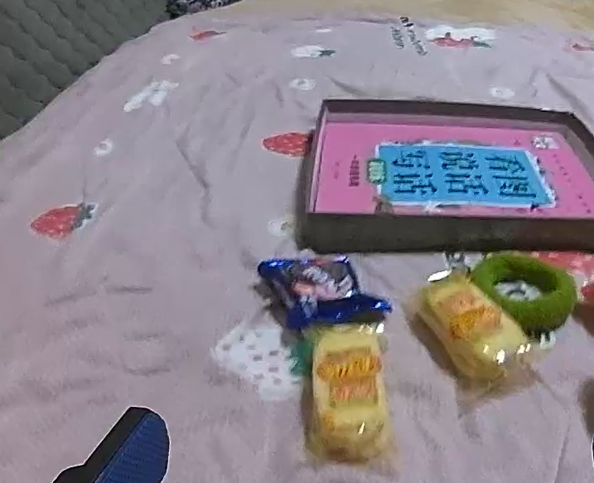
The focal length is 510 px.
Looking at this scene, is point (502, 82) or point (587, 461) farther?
point (502, 82)

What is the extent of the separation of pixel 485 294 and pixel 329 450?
157mm

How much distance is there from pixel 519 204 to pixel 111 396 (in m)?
0.383

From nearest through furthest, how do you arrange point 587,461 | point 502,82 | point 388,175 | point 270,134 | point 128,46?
point 587,461, point 388,175, point 270,134, point 502,82, point 128,46

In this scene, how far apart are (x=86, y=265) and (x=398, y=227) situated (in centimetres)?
25.5

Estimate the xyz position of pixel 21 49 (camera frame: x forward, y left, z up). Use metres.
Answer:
(0.720, 0.467, 0.314)

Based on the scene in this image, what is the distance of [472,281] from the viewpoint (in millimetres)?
346

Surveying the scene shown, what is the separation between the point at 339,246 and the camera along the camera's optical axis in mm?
413

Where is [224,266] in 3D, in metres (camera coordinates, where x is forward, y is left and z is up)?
(0.394, 0.057, -0.019)

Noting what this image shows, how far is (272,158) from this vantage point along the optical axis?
0.538 metres

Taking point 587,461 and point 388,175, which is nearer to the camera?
point 587,461

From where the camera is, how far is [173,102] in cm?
65.7

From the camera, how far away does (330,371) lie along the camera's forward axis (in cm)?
28.2

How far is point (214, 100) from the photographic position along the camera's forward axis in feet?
2.160

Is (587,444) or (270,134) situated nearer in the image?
(587,444)

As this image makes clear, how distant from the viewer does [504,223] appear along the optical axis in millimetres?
391

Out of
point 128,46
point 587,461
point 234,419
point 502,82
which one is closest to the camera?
point 587,461

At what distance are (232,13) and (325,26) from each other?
0.307 metres

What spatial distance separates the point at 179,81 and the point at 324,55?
0.229 m

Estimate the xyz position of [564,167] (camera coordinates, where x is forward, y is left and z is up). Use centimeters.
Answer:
(49.5, -28.5, 8.4)

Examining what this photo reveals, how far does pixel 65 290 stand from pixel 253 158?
0.244 meters

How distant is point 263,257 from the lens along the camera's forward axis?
1.330ft

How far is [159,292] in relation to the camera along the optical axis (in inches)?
14.67
